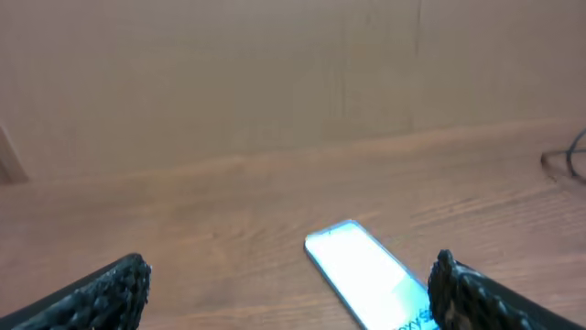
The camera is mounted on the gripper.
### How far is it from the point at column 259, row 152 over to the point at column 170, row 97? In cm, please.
20.5

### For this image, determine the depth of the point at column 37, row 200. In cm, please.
55.3

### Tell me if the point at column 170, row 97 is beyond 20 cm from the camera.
Yep

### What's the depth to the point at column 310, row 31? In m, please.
0.550

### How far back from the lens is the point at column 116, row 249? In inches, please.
15.9

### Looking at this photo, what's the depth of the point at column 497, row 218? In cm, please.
37.8

